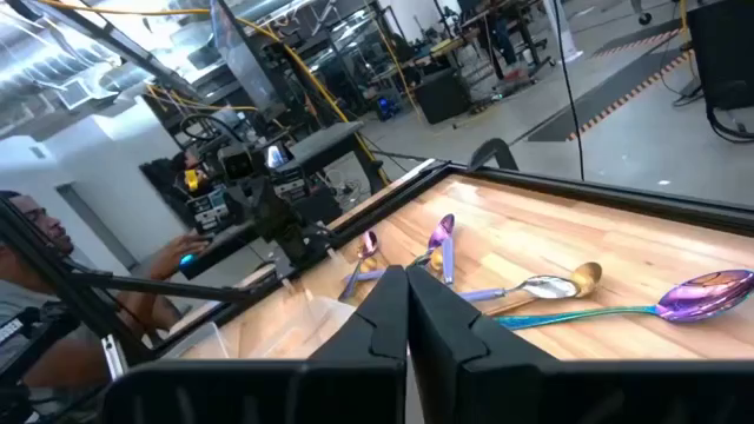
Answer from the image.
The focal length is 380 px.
Input: Looking at the wrist feed, should the fingers be moved up or down to point at the iridescent spoon seen at [708, 295]?
Output: Down, in the camera frame.
Input: how far till the fingertips are even with the iridescent spoon seen at [708, 295]
In mm, please. Roughly is fine.
Output: Something like 147 mm.
Input: Based on this wrist cam shot, is the iridescent spoon seen at [708, 295] left of where the TCP is now?
Output: No.
